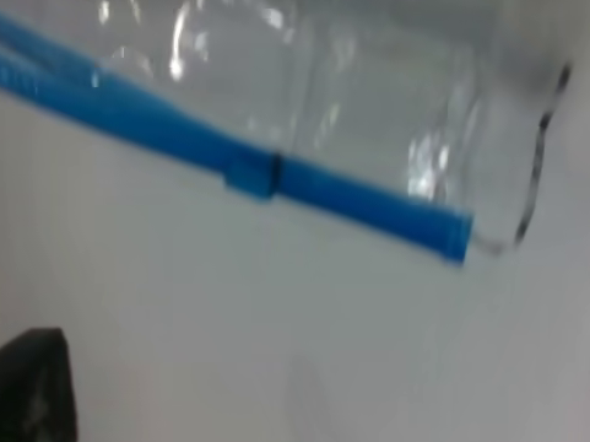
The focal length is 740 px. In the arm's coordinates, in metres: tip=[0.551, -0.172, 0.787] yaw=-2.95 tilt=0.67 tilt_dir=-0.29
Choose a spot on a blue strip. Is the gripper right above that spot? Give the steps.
Blue strip: pixel (383, 206)
Spot straight below the gripper: (521, 290)
Offset right in the image ≈ -0.039 m
Offset up in the image ≈ 0.018 m
Image right, in the arm's axes = (cos(yaw), sin(yaw)) = (cos(-2.95), sin(-2.95)) = (-0.982, -0.190)
Image up, in the arm's axes = (-sin(yaw), cos(yaw)) = (0.190, -0.982)
Move = offset right * image right + offset up * image up = -0.039 * (-0.982, -0.190) + 0.018 * (0.190, -0.982) = (0.042, -0.010) m
Target = tip + move = (0.551, -0.172) + (0.042, -0.010) = (0.593, -0.182) m
Distance to move = sqrt(0.042^2 + (-0.010)^2) = 0.043 m
Lined up (within 0.02 m)? 0.043 >= 0.02, so no
